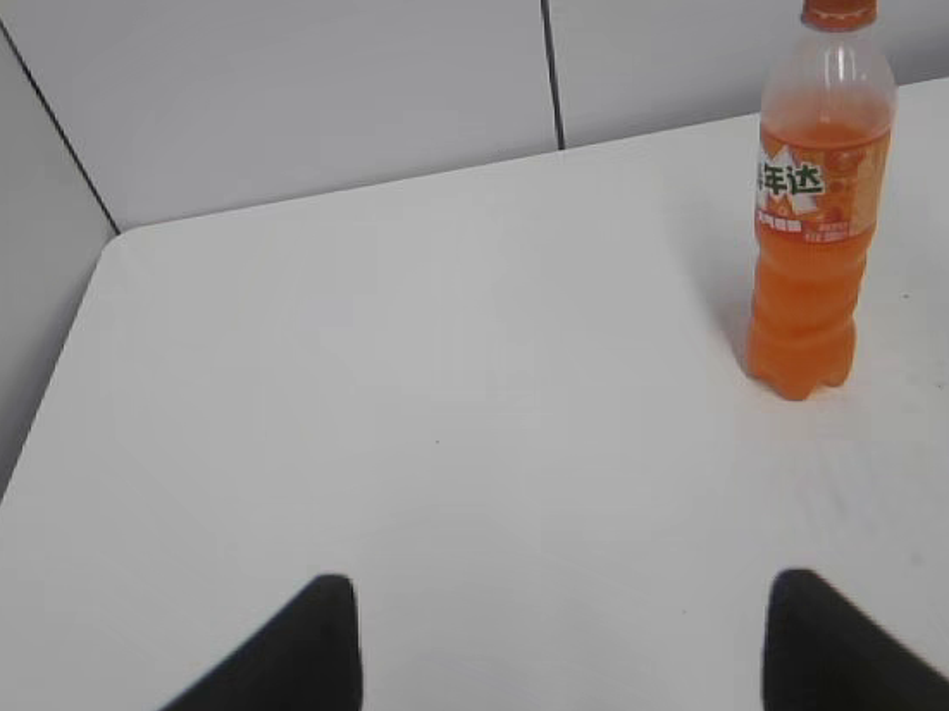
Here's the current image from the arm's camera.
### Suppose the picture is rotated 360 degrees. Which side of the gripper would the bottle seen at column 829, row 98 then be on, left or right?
Right.

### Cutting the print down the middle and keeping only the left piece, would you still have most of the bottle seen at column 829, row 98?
No.

